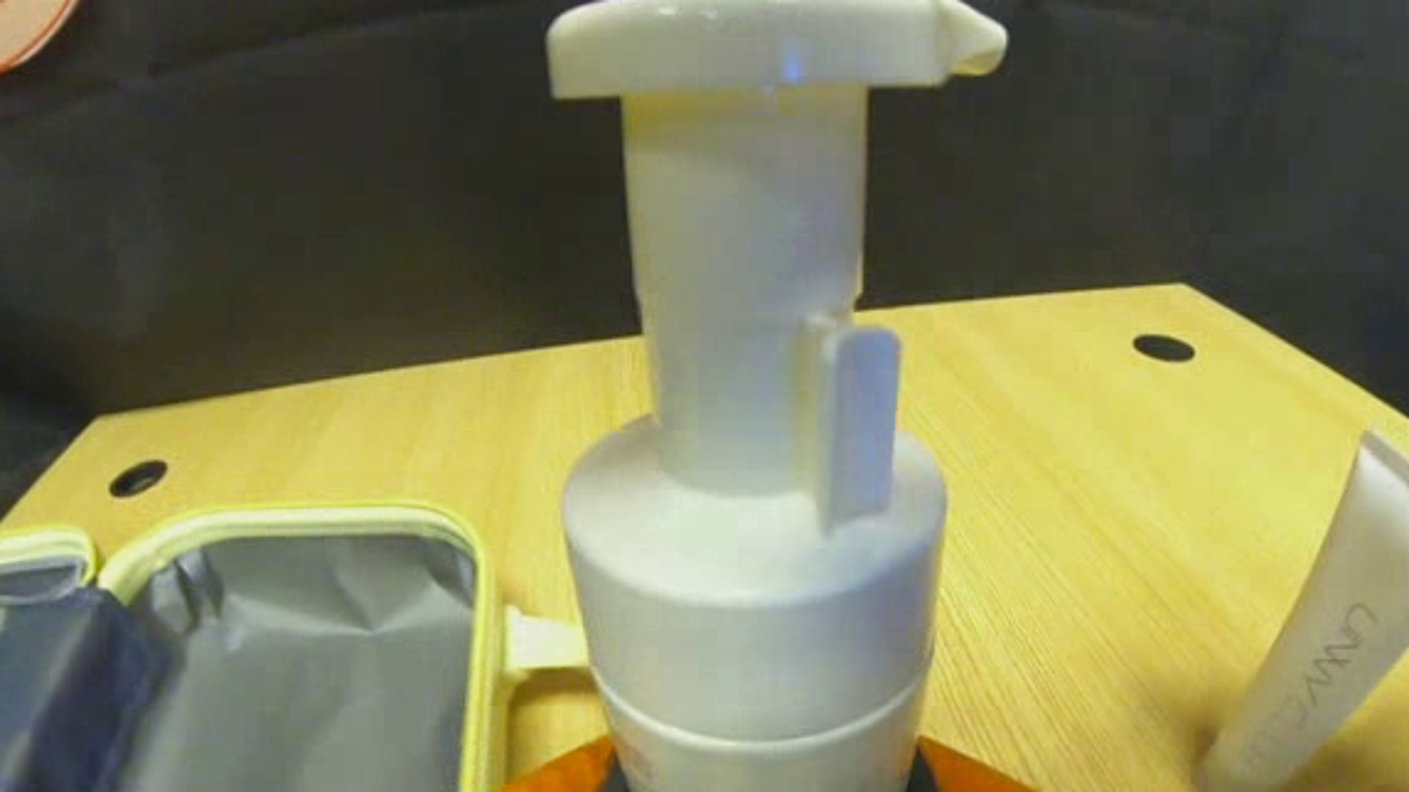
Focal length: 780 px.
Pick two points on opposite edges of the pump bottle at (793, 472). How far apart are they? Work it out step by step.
Actual size ≈ 4.3 cm
Edges: (569, 480), (936, 467)
Size in pixels = √((936 − 569)² + (480 − 467)²) = 367 px
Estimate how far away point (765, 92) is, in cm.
6.3
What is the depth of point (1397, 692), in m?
0.287
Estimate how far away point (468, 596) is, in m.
0.357
